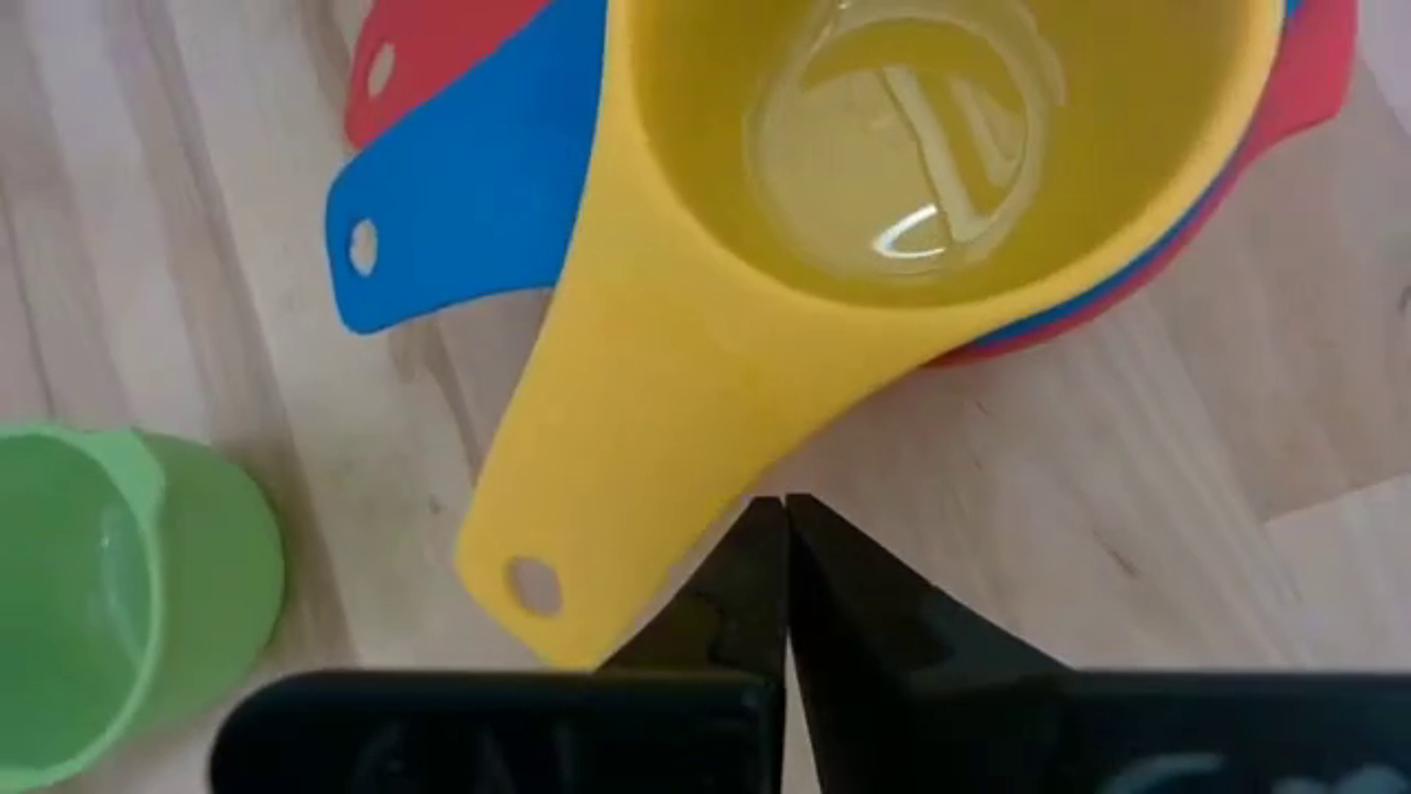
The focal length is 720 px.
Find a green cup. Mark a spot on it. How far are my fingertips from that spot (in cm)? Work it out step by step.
Where the fingertips would meet: pixel (775, 525), depth ≈ 10.9 cm
Green cup: pixel (100, 673), depth ≈ 16.6 cm
Forward = object depth − fingertip depth = 16.6 − 10.9 = 5.7 cm
Right of the fingertips ≈ -15.3 cm
Down from the fingertips ≈ 4.5 cm
Distance = √(forward² + right² + down²) = √(5.7² + (-15.3)² + 4.5²) = 16.9 cm
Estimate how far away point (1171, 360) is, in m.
0.129
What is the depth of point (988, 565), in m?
0.135
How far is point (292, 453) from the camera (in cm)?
17.6
